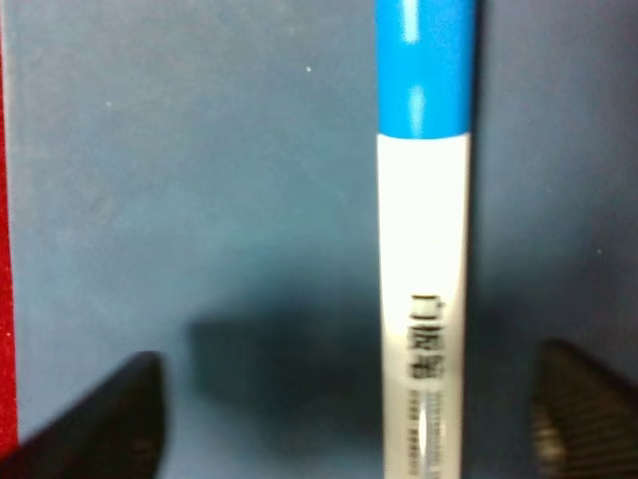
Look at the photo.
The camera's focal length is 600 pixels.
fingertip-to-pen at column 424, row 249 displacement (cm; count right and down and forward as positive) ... (+1.5, -3.2, -0.1)
